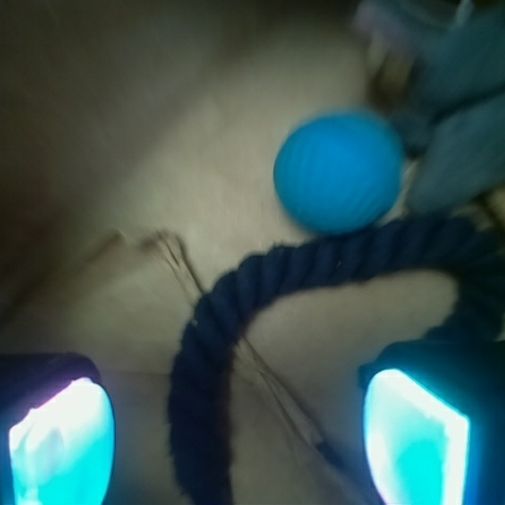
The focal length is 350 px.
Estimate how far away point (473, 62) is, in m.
0.092
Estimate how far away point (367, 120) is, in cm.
10.6
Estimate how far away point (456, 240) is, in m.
0.110
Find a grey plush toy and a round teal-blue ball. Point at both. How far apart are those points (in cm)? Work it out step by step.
Grey plush toy: at (483, 99), depth: about 9.8 cm
Round teal-blue ball: at (339, 169), depth: about 10.3 cm
Difference across the image: about 4.8 cm
Depth difference = 10.3 - 9.8 = 0.5 cm
Straight-line distance = sqrt(difference across the image^2 + depth difference^2) = sqrt(4.8^2 + 0.5^2) = 4.8 cm
